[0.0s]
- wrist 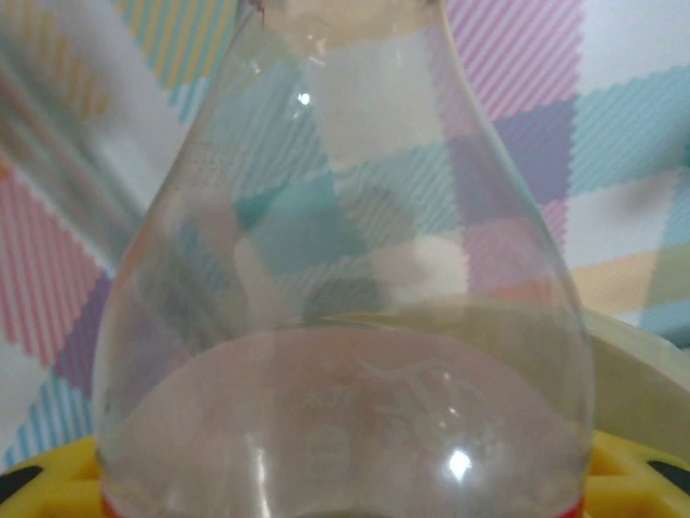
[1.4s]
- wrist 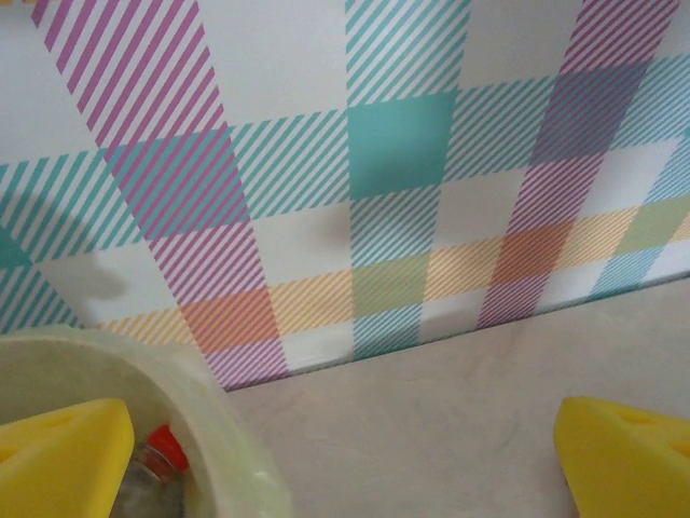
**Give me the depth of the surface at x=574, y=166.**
Approx. 41.5 cm

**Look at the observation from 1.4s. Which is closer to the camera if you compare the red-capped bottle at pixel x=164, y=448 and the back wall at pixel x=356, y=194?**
The red-capped bottle

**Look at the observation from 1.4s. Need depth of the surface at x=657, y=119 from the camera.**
Approx. 39.9 cm

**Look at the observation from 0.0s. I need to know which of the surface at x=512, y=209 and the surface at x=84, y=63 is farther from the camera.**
The surface at x=512, y=209

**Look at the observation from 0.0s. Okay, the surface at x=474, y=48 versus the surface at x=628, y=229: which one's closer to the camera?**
The surface at x=474, y=48

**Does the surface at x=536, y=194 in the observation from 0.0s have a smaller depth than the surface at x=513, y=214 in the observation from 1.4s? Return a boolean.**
True

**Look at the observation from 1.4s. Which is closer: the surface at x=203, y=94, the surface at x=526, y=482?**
The surface at x=203, y=94

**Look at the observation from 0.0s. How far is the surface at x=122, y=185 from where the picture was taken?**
Approx. 30.3 cm

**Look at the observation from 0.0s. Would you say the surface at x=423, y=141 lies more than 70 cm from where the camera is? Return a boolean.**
False

